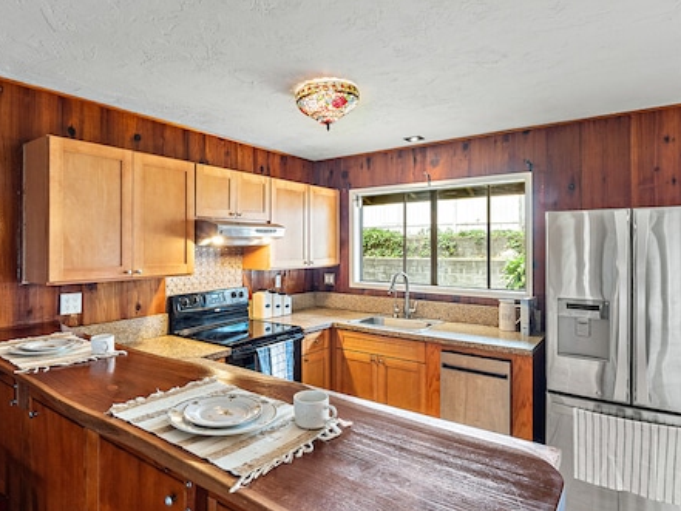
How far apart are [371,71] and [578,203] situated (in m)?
1.90

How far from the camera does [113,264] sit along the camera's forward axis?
2422 millimetres

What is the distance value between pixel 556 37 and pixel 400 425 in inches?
69.1

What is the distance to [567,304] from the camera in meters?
2.71

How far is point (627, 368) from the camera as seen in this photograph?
2.54 m

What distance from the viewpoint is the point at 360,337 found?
3.54 m

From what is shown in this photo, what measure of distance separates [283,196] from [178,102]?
1285 mm

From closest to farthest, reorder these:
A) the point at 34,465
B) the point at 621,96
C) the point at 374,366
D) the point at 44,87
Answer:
the point at 34,465 → the point at 44,87 → the point at 621,96 → the point at 374,366

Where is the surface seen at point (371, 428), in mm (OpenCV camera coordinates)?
(79, 478, 1238)

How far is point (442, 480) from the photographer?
3.21 feet

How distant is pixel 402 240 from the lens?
419 centimetres

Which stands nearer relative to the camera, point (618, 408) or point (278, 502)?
point (278, 502)

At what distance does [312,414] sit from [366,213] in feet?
10.9

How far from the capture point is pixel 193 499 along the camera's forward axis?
104cm

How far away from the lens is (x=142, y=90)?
7.92ft

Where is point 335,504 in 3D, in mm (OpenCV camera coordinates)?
(-13, 483, 863)

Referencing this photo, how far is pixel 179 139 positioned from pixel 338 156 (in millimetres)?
1657

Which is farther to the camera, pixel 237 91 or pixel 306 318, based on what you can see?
pixel 306 318

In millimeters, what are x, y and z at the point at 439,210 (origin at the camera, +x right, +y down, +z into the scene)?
(842, -391, 3980)

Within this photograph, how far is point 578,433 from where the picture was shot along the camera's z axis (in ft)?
8.63

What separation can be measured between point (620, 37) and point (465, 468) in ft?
6.39

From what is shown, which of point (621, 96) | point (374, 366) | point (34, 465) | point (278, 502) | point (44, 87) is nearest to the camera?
point (278, 502)

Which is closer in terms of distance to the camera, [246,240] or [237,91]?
[237,91]
